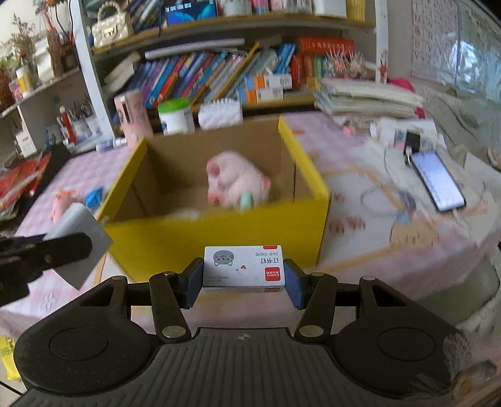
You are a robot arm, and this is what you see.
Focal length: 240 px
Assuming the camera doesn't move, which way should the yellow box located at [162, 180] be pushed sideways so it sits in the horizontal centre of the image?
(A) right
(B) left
A
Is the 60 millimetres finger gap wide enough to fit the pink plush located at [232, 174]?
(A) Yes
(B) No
B
